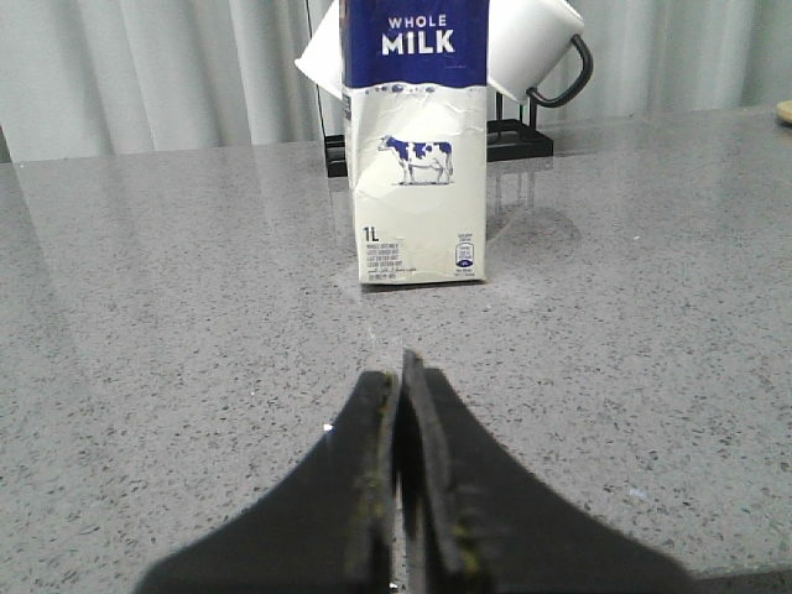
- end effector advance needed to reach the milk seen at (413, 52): 221 mm
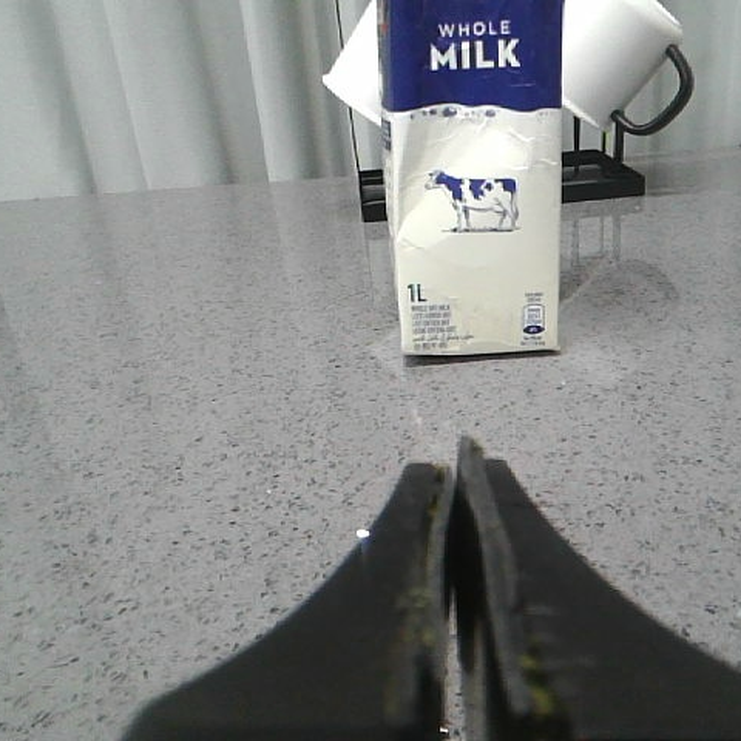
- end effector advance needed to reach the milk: 222 mm
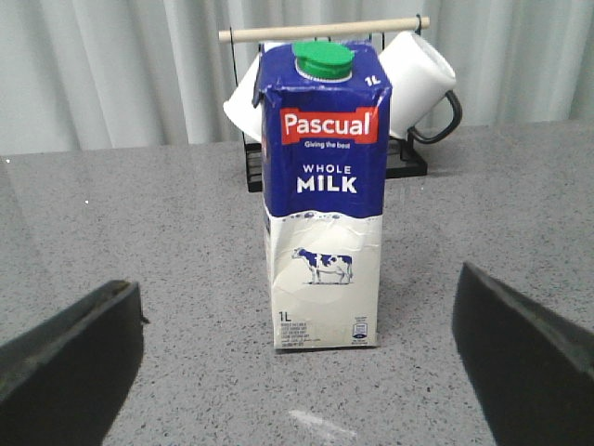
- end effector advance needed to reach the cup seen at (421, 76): 400 mm
